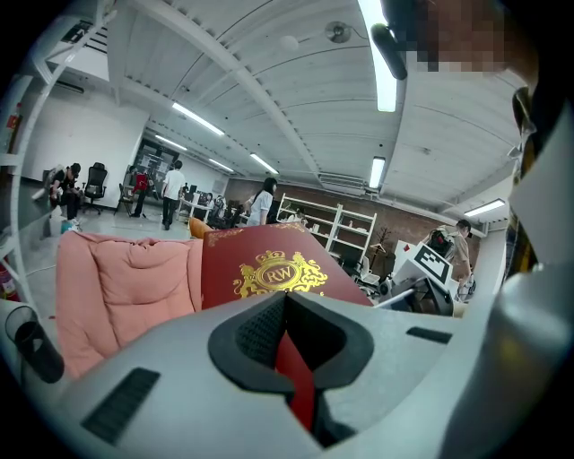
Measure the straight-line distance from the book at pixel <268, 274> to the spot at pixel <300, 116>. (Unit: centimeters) Estimated: 281.1 centimeters.
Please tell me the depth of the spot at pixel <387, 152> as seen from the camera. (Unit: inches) Around 82.1 inches.
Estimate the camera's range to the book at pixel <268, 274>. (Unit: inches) The camera is 5.8 inches from the book at pixel <268, 274>.
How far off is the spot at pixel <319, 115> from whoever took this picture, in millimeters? About 1876 millimeters from the camera.
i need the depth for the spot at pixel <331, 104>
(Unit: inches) 61.6 inches or so.
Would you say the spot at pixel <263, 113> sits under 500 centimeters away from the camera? yes
